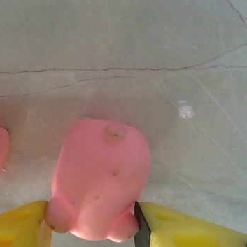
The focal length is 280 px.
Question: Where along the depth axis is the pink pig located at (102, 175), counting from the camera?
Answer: That's 3.2 in.

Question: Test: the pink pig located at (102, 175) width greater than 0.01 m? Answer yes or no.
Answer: Yes.

